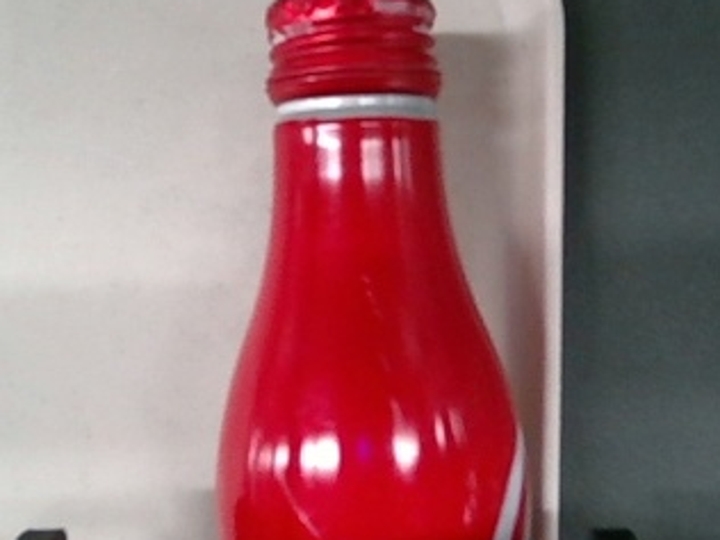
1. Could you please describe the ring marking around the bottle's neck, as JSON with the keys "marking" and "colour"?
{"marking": "ring", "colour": "silver-grey"}
2. Work out whether the spot at pixel 374,80 or the spot at pixel 151,445 is the more distant one.
the spot at pixel 151,445
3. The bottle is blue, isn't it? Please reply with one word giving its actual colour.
Red
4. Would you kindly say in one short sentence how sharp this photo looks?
The photo looks slightly soft and grainy.
5. the depth at the coke bottle @ 365,379?
0.129 m
6. Work out whether the spot at pixel 279,178 or the spot at pixel 570,240 is the more distant one.
the spot at pixel 570,240
